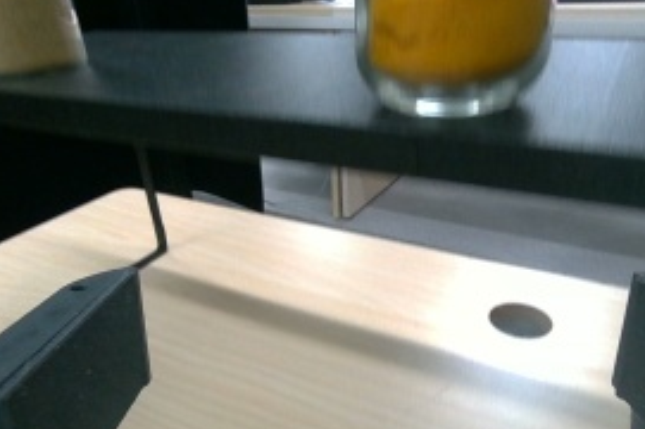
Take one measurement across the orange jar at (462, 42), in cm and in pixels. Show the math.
Real span ≈ 5.4 cm
Edges: (358, 42), (548, 42)
Apparent span = 548 − 358 = 190 px
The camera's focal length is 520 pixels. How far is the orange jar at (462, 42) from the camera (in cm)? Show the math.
Distance from the camera = focal length × real span ÷ apparent span = 520 × 5.4 ÷ 190 = 14.8 cm
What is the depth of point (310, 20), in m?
1.771
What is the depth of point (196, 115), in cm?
17.5
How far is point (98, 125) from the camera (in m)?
0.199
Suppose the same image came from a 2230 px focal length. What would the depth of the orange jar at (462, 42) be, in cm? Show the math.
Distance from the camera = focal length × real span ÷ apparent span = 2230 × 5.4 ÷ 190 = 63.4 cm
